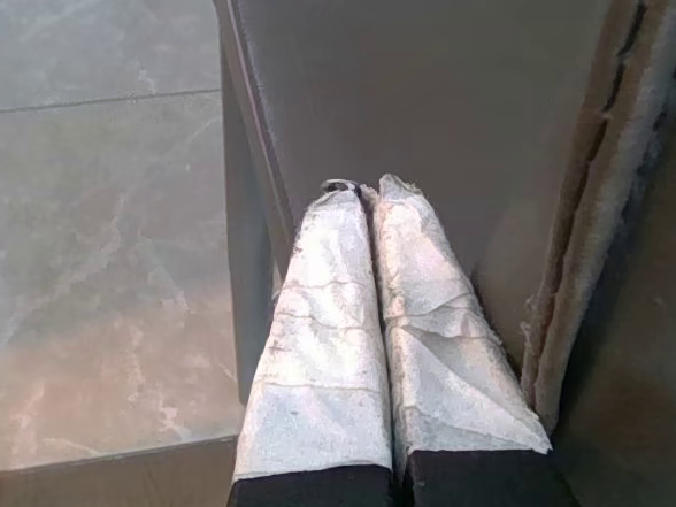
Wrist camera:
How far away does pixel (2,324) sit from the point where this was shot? Around 91.3 cm.
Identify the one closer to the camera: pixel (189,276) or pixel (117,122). Pixel (189,276).
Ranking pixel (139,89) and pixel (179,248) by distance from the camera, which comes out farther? Pixel (139,89).
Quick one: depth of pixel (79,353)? Around 89.4 cm.
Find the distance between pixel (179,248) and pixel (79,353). Around 19.6 cm.
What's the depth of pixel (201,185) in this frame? Around 107.9 cm.
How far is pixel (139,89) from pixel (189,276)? Around 40.2 cm.
